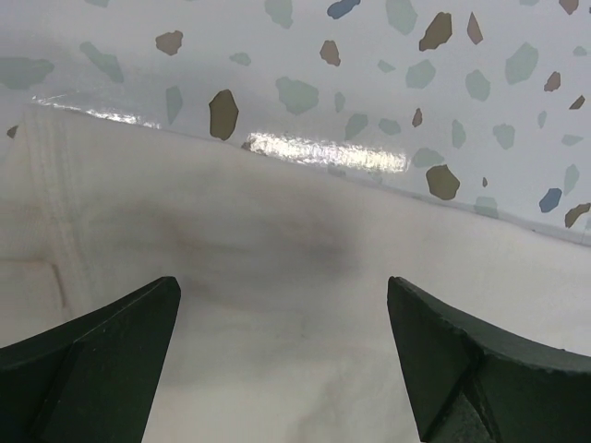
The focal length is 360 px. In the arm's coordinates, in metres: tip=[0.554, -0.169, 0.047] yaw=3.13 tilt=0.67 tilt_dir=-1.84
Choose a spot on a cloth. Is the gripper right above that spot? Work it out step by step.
Cloth: pixel (282, 253)
Going straight down, the gripper lands at: (272, 265)
Error right in the image ≈ 0.005 m
Error up in the image ≈ 0.006 m
Image right, in the arm's axes = (cos(yaw), sin(yaw)) = (cos(3.13), sin(3.13)) = (-1.000, 0.012)
Image up, in the arm's axes = (-sin(yaw), cos(yaw)) = (-0.012, -1.000)
Move = error right × image right + error up × image up = 0.005 × (-1.000, 0.012) + 0.006 × (-0.012, -1.000) = (-0.005, -0.006) m
Goal = tip + move = (0.554, -0.169) + (-0.005, -0.006) = (0.549, -0.175) m
Distance to move = √((-0.005)² + (-0.006)²) = 0.008 m
Lined up (within 0.02 m)? 0.008 < 0.02, so yes
